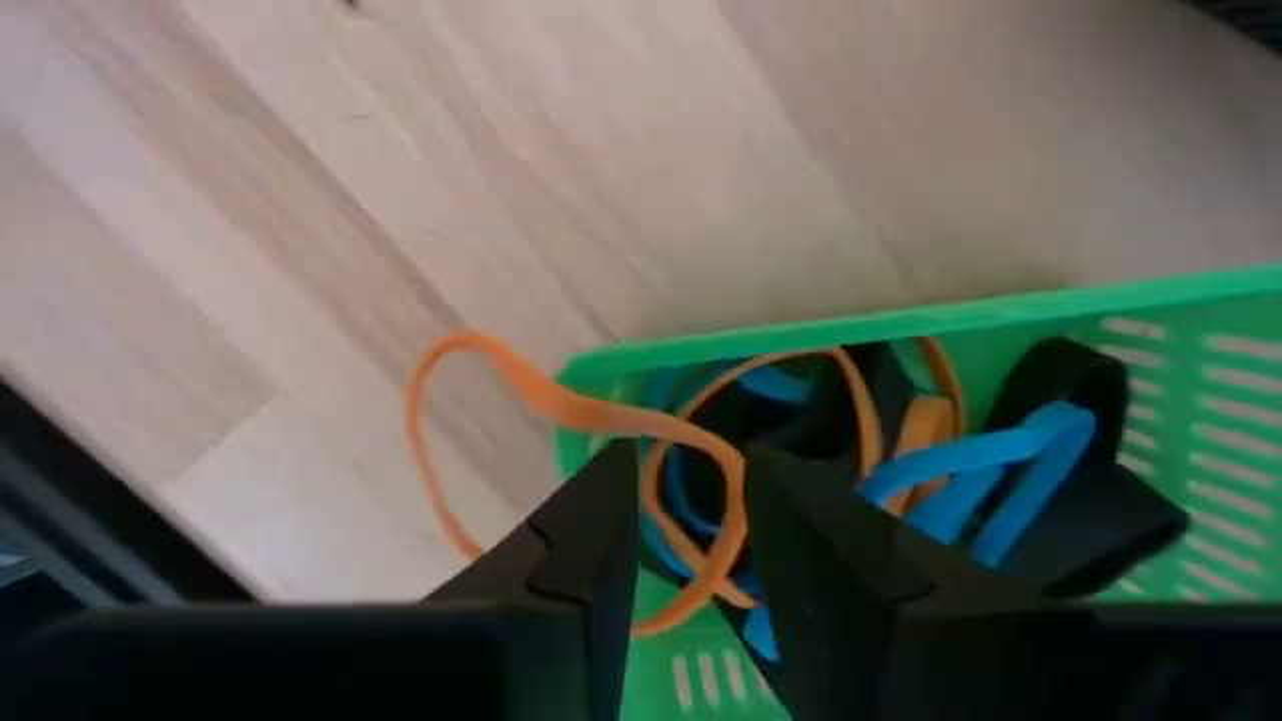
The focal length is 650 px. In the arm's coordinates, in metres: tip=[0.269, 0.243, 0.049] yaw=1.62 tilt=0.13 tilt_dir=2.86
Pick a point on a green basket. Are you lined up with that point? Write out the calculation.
Green basket: pixel (1190, 327)
Where the gripper would land: (674, 387)
Gap right in the image ~ 0.118 m
Gap up in the image ~ 0.016 m
Image right, in the arm's axes = (cos(yaw), sin(yaw)) = (cos(1.62), sin(1.62)) = (-0.049, 0.999)
Image up, in the arm's axes = (-sin(yaw), cos(yaw)) = (-0.999, -0.049)
Move = gap right * image right + gap up * image up = 0.118 * (-0.049, 0.999) + 0.016 * (-0.999, -0.049) = (-0.022, 0.117) m
Goal = tip + move = (0.269, 0.243) + (-0.022, 0.117) = (0.247, 0.360) m
Length of the move = sqrt((-0.022)**2 + 0.117**2) = 0.119 m
Lined up (within 0.02 m)? 0.119 >= 0.02, so no
